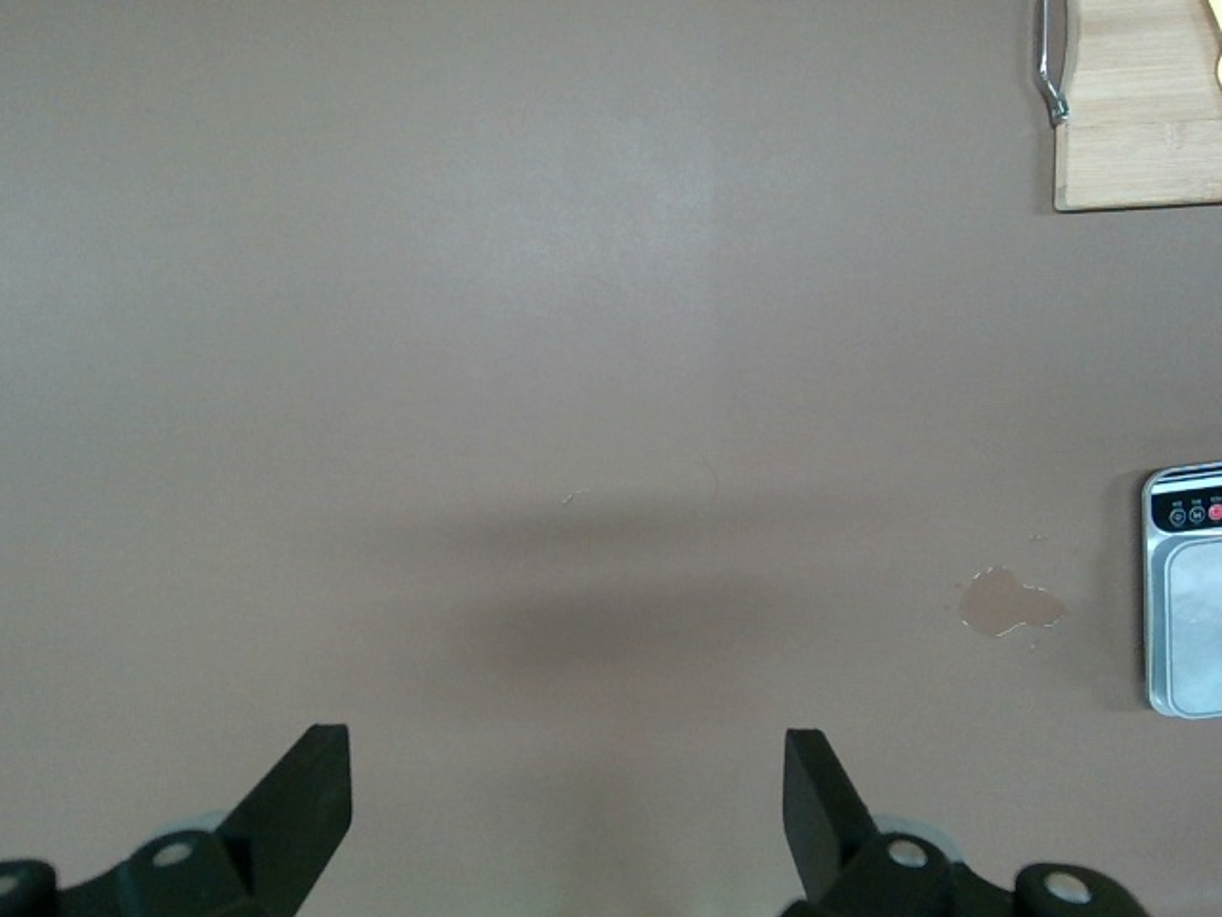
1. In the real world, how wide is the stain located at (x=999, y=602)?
1.8 inches.
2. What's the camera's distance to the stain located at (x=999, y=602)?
23.5 inches.
